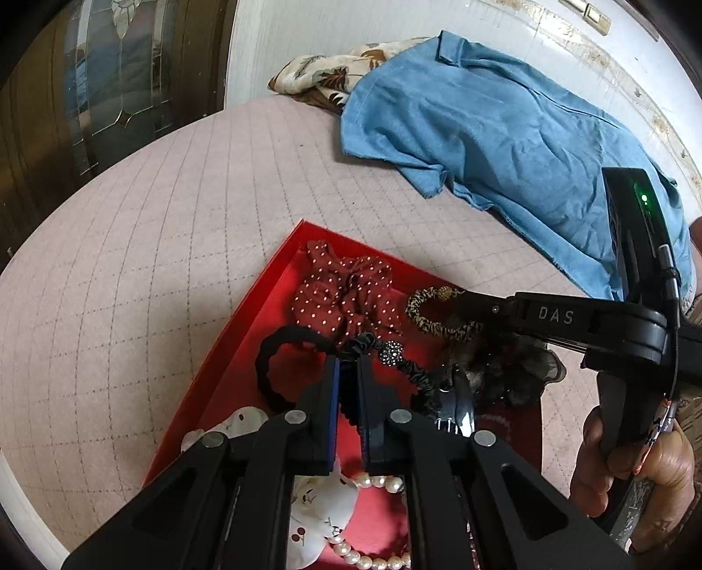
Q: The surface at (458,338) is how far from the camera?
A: Close to 17.4 centimetres.
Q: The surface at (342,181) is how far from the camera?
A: Close to 33.9 centimetres.
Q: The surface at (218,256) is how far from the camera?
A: Close to 21.4 centimetres.
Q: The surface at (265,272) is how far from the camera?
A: Close to 17.1 centimetres.
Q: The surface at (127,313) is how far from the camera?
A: Close to 15.6 centimetres.
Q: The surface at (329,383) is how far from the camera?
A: Close to 9.7 centimetres.
